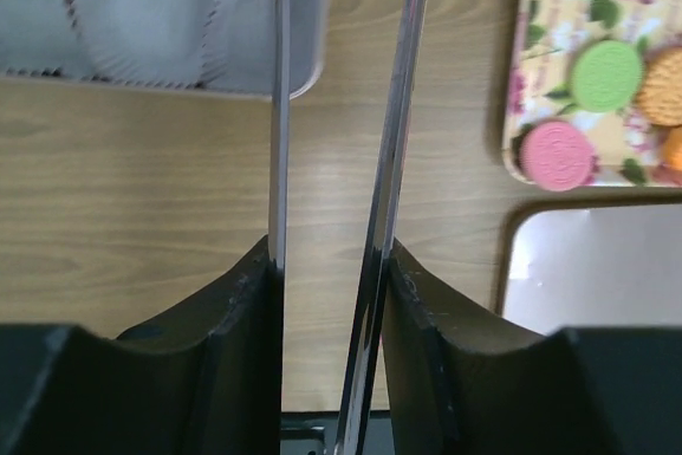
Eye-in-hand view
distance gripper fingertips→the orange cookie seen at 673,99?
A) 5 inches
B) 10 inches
B)
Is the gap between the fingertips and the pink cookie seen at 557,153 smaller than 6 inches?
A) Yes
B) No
B)
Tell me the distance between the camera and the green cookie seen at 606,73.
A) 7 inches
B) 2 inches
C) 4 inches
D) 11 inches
D)
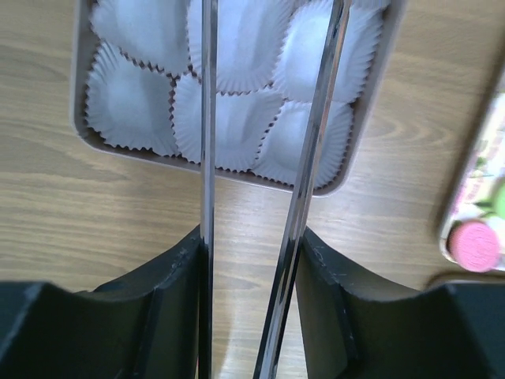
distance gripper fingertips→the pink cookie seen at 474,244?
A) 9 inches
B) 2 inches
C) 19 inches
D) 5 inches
A)
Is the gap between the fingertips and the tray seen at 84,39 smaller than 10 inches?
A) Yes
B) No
A)
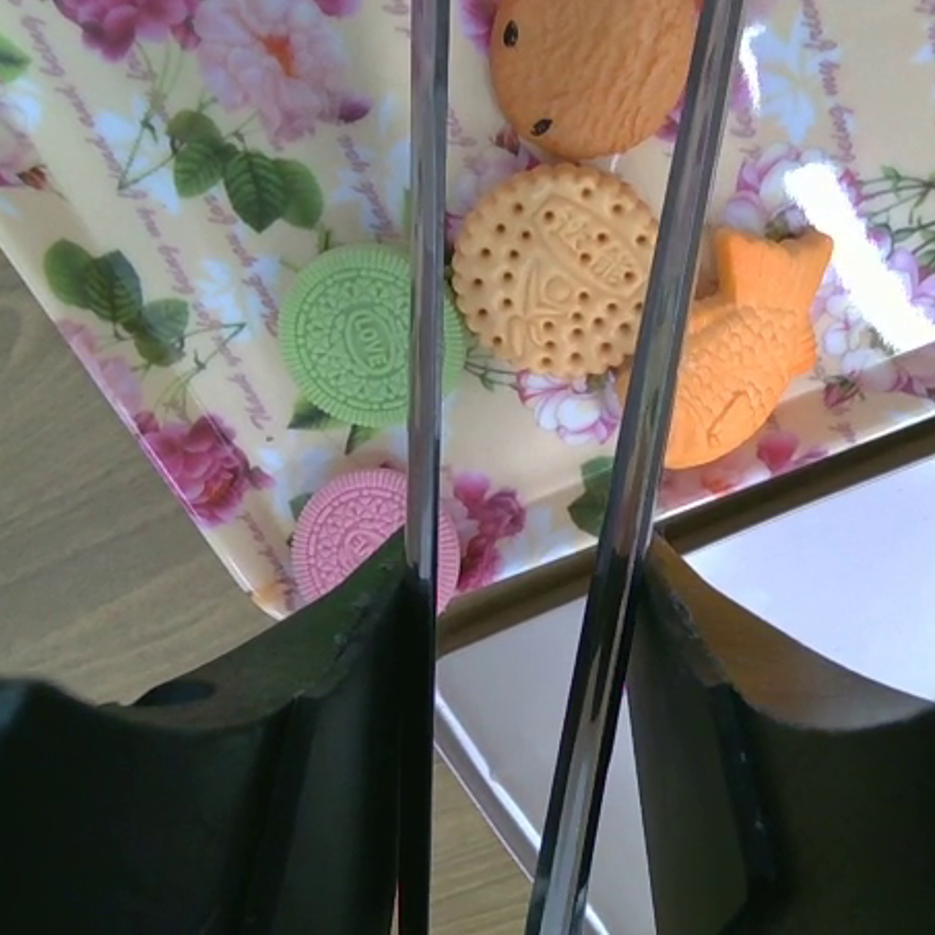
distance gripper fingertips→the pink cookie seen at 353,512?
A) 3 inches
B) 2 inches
A)
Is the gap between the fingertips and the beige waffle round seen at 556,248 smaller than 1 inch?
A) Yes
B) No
B)
